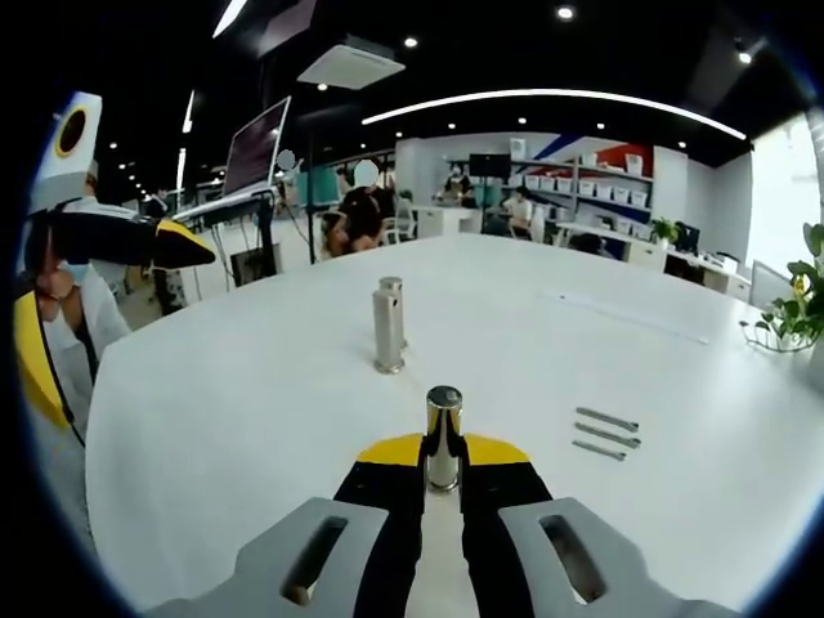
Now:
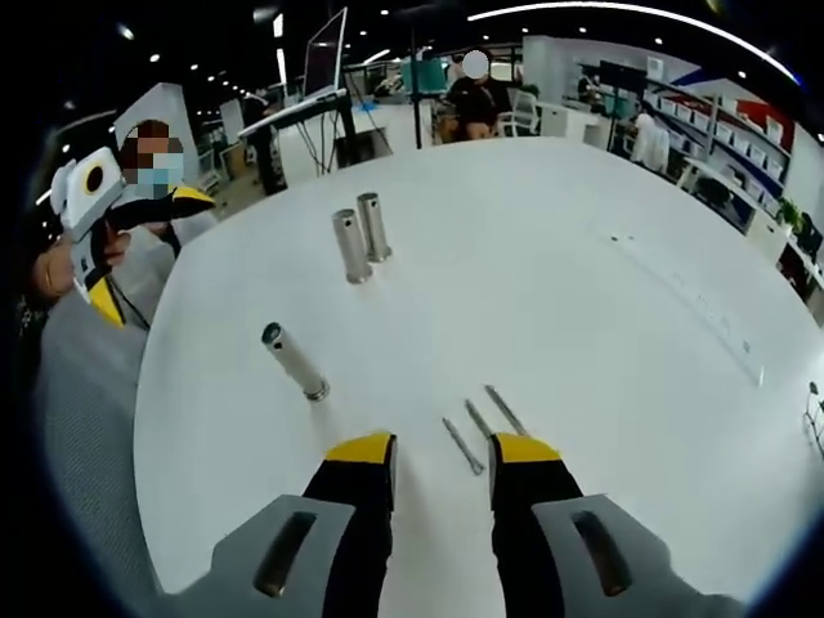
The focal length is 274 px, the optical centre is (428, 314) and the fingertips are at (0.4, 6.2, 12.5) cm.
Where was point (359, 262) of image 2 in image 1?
[395, 349]
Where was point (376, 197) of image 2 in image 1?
[400, 281]
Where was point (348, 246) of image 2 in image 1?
[387, 330]
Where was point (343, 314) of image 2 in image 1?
[396, 402]
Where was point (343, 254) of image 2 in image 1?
[377, 340]
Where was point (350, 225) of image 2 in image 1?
[396, 306]
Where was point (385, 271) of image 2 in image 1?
[411, 359]
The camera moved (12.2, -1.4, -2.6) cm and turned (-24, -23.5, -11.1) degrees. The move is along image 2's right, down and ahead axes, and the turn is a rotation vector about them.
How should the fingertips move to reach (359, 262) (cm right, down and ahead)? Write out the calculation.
Match in image 1: (395, 349)
Lens distortion: small
Corrected for the turn = (395, 349) rotated by (24, 23.5, 11.1) degrees = (517, 234)
Shift in x = 517 - 359 = 158 px
Pixels from centre = 517 - 428 = 89 px
Depth = (focal length * move right - pixels from centre * move ahead) / shift = (274 * 12.2 - 89 * (-2.6)) / 158 = (3342.8 - (-231.4)) / 158 = 3574.2 / 158 = 22.6 cm
Right of the camera ~ -5.9 cm
Down from the camera ~ -4.5 cm
Offset = (right, down, depth) - fingertips = (-5.9, -4.5, 22.6) - (0.4, 6.2, 12.5) = (-6.3, -10.7, 10.1) cm
Between the fingers? no
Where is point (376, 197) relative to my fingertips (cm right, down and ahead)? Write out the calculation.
Match in image 1: (400, 281)
Lens distortion: small
Corrected for the turn = (400, 281) rotated by (24, 23.5, 11.1) degrees = (543, 150)
Shift in x = 543 - 376 = 167 px
Pixels from centre = 543 - 428 = 115 px
Depth = (focal length * move right - pixels from centre * move ahead) / shift = (274 * 12.2 - 115 * (-2.6)) / 167 = (3342.8 - (-299)) / 167 = 3641.8 / 167 = 21.8 cm
Right of the camera ~ -4.5 cm
Down from the camera ~ -10.1 cm
Offset = (right, down, depth) - fingertips = (-4.5, -10.1, 21.8) - (0.4, 6.2, 12.5) = (-4.9, -16.3, 9.3) cm
Between the fingers? no
